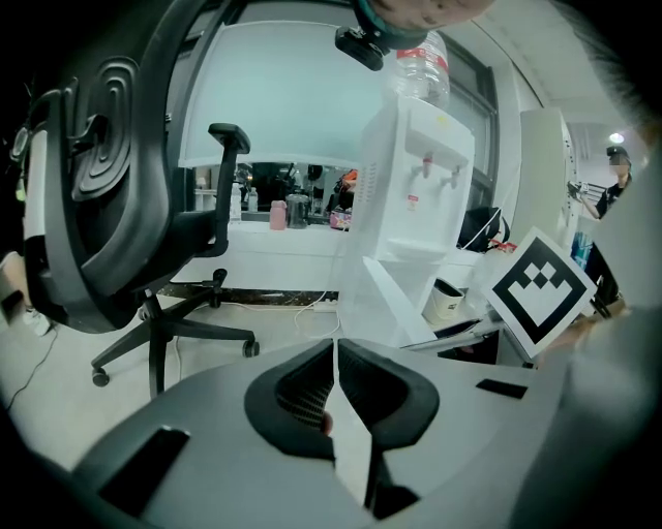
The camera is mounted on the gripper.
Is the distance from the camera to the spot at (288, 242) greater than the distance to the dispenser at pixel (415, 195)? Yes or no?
Yes.
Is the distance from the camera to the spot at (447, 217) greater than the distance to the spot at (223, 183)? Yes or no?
Yes.
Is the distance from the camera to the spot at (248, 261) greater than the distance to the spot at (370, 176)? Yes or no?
Yes.
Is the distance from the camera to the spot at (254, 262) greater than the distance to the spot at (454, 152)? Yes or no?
Yes.
